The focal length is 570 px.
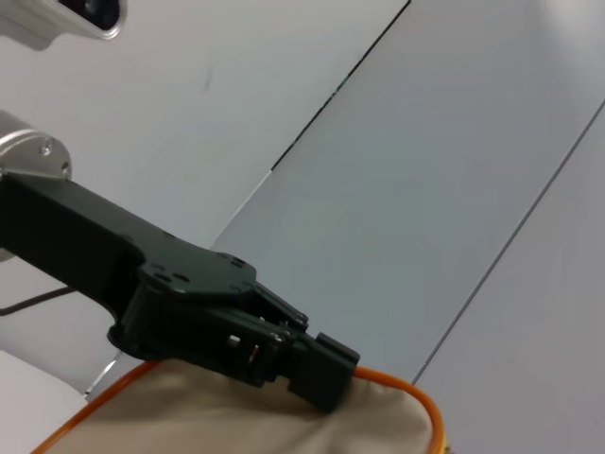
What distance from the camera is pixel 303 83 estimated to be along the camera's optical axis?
86.2cm

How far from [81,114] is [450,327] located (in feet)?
1.612

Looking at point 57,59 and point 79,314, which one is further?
point 79,314

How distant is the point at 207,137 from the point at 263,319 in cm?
61.4

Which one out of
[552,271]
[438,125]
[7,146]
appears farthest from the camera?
[438,125]

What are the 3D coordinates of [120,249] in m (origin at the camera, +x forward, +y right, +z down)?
(0.194, -0.064, 0.007)

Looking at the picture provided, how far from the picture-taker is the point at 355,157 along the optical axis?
0.801m

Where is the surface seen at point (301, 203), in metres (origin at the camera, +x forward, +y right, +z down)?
(0.814, -0.011, -0.035)

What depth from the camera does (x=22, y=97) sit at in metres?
0.640

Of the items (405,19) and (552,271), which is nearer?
(552,271)

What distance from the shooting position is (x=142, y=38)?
69.7 cm

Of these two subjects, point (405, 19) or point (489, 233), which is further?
point (405, 19)

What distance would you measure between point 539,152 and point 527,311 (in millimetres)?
191

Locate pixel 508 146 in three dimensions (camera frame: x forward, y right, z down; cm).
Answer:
(68.5, 23.7, -9.8)

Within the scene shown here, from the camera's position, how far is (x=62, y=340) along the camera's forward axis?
2.535ft

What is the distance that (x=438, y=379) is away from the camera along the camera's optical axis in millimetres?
603

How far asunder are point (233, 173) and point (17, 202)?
652 millimetres

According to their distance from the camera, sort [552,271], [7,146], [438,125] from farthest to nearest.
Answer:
[438,125], [552,271], [7,146]

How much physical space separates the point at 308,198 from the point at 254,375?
626 mm

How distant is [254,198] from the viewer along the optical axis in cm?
87.1

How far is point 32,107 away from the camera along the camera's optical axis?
2.133 ft

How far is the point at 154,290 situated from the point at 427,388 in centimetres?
48.6

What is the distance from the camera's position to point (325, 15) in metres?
0.840
